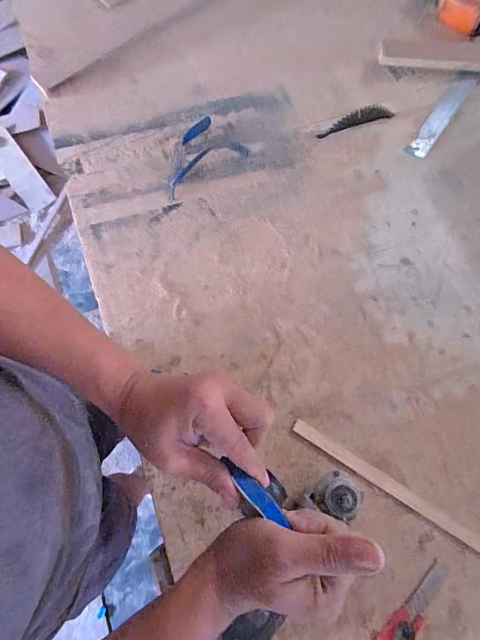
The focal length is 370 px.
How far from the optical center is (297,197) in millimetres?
677

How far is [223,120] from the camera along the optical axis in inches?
28.78

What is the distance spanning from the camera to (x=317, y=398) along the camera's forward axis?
55.6cm

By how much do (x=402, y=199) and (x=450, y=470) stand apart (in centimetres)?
45.3

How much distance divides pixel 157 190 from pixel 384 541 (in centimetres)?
66.6

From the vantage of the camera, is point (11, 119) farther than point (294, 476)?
Yes

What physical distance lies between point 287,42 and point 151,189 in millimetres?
517

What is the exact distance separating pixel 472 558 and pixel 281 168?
0.672 meters

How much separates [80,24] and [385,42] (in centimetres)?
80.4

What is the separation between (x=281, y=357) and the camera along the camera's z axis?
58.1cm

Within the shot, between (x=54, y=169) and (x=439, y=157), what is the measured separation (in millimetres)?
1576

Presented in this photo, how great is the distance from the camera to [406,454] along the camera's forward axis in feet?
1.729

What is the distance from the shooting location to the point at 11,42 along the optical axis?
1.740 metres

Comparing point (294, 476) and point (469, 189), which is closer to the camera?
point (294, 476)

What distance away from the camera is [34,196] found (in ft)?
5.367

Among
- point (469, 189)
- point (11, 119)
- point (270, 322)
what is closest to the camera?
point (270, 322)

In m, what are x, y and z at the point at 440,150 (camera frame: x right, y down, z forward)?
(0.382, -0.325, 0.717)

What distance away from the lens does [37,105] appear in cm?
169.0

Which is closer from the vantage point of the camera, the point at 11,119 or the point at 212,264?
the point at 212,264

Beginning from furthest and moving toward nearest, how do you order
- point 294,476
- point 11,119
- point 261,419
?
point 11,119 → point 294,476 → point 261,419

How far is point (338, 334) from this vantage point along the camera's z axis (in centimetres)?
59.5

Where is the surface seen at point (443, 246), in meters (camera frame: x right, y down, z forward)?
(0.346, -0.126, 0.637)

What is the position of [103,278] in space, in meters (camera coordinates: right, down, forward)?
(-0.229, -0.070, 0.617)
